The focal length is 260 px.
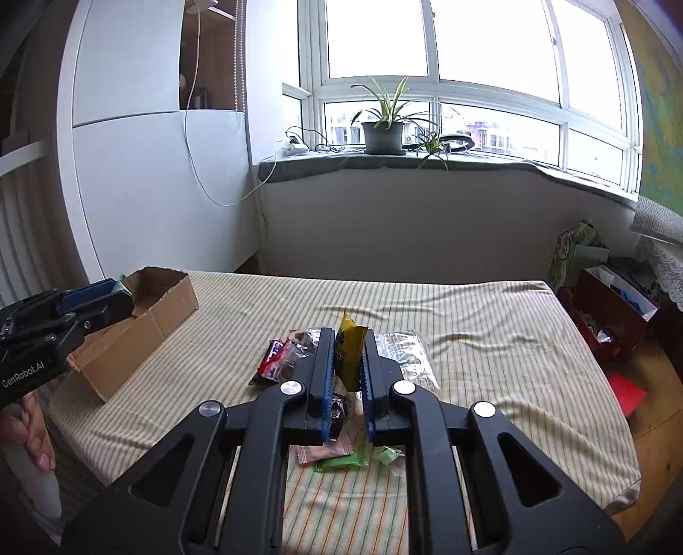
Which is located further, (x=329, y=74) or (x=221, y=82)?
(x=329, y=74)

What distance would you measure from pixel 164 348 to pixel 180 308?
7.2 cm

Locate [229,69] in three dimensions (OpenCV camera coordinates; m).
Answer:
(-0.381, -0.671, 0.630)

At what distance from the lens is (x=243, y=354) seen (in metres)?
0.31

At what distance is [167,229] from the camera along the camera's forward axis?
517 mm

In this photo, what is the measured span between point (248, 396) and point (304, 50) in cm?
167.3

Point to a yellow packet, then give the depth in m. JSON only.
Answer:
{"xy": [350, 357], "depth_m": 0.107}

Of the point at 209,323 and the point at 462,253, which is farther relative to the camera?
the point at 462,253

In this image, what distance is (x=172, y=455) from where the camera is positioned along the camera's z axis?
4.6 cm

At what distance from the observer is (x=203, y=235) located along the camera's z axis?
0.65 metres

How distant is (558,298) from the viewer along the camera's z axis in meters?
0.67

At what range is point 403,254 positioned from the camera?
2.720 feet

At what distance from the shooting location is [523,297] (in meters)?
0.37

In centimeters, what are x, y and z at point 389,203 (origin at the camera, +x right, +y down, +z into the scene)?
(14.2, -20.3, 77.0)

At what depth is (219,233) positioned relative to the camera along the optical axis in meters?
0.72

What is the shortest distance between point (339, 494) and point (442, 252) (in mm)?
757

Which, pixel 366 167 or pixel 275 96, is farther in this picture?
pixel 275 96

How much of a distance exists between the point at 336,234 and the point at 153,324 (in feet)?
2.10
